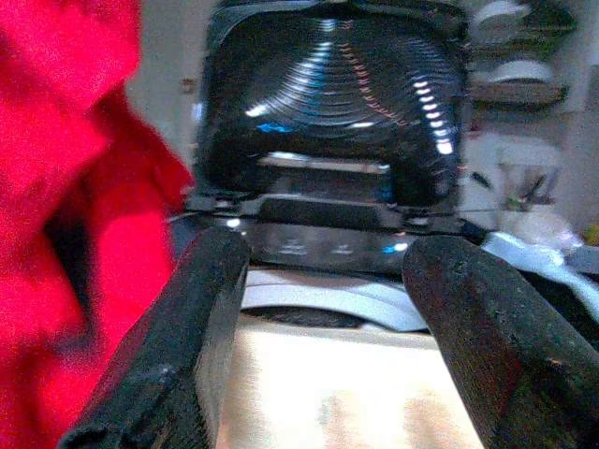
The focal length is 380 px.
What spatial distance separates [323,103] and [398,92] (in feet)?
0.360

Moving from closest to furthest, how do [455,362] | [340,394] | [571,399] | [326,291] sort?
[571,399], [455,362], [340,394], [326,291]

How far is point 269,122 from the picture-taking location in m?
0.562

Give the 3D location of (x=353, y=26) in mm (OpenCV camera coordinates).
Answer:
(79, -284, 556)

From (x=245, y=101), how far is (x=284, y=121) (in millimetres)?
65

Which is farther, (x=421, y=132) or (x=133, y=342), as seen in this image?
(x=421, y=132)

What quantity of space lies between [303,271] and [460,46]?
0.399 m

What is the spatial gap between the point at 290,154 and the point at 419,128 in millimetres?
193

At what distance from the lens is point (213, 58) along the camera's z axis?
1.857 feet

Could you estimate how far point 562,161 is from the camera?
4.006 ft

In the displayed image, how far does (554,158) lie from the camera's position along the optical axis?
122.6 cm

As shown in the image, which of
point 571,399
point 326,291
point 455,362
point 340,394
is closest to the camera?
point 571,399

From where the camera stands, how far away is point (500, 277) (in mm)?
73

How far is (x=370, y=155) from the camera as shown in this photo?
56.4 centimetres

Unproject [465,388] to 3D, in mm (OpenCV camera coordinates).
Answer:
(34, 34, 77)

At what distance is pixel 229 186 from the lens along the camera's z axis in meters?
0.572

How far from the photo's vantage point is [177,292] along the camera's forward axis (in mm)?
69

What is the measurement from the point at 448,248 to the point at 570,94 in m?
1.451

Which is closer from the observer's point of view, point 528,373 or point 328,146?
point 528,373

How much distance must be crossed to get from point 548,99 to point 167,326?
58.09 inches

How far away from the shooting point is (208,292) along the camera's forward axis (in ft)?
0.226

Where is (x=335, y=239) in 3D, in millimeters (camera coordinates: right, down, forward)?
(53, 30, 564)

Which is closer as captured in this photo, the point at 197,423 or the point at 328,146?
the point at 197,423
